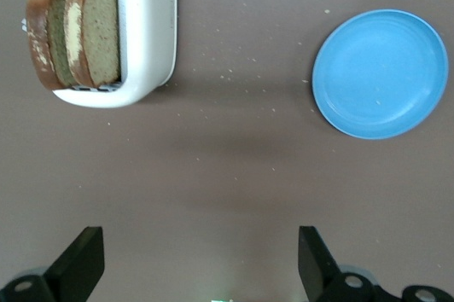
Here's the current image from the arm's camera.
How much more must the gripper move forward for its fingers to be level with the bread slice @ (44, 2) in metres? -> About 0.148 m.
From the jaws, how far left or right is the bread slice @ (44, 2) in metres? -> 0.153 m left.
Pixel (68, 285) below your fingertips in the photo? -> Yes.
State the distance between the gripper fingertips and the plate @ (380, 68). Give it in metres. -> About 0.445 m.
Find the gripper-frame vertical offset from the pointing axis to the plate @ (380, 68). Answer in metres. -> 0.093 m up.
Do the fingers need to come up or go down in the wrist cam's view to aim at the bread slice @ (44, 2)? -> Up.
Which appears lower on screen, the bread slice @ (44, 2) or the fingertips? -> The fingertips.
